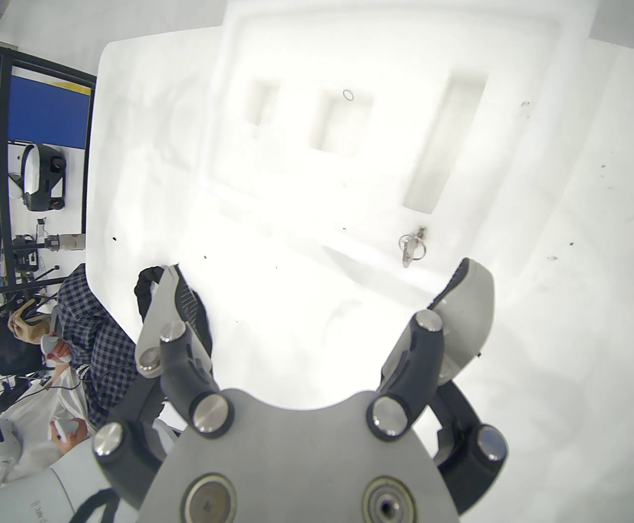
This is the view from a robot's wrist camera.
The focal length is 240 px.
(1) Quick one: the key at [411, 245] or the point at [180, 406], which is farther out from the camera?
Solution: the key at [411, 245]
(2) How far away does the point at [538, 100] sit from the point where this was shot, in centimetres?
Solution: 12.9 cm
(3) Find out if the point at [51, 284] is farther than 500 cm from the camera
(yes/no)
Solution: no
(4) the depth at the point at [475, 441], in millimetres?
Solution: 64 mm
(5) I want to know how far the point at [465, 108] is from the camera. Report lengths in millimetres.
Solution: 151 mm
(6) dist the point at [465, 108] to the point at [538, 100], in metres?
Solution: 0.041 m
